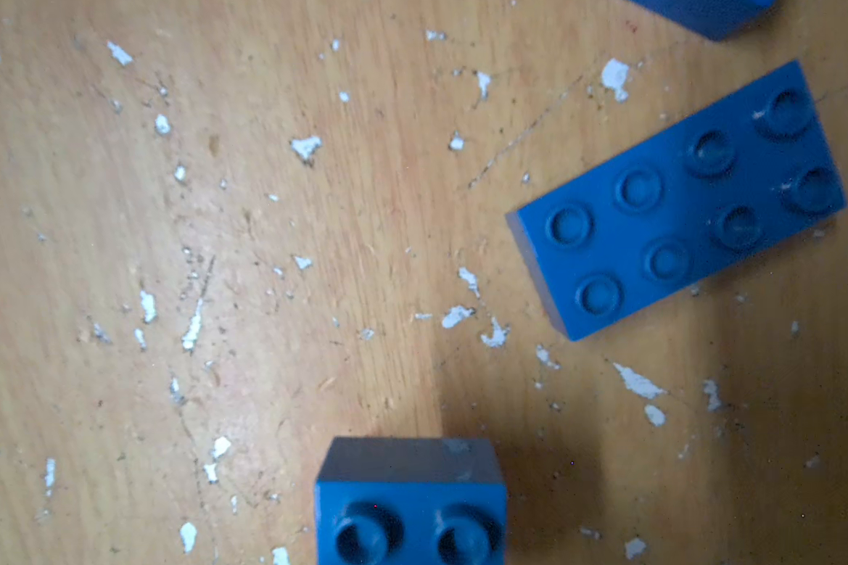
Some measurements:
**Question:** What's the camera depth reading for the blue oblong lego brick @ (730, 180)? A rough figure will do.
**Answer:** 10 centimeters

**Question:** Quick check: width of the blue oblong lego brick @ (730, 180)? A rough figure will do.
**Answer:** 3 centimeters

